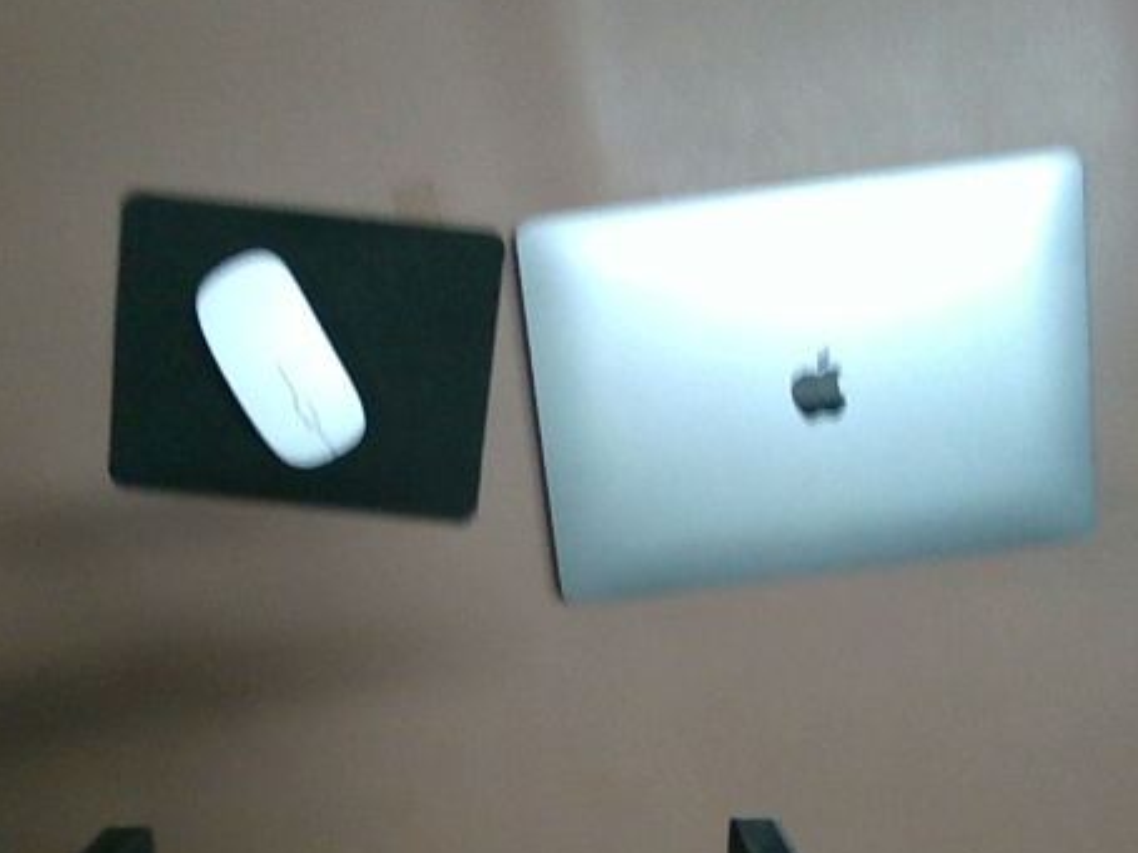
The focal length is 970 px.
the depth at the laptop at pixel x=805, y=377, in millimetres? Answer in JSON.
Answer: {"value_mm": 529}
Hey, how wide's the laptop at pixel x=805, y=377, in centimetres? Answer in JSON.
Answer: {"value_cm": 21.4}
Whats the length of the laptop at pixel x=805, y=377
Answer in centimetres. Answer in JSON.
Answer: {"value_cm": 30.2}
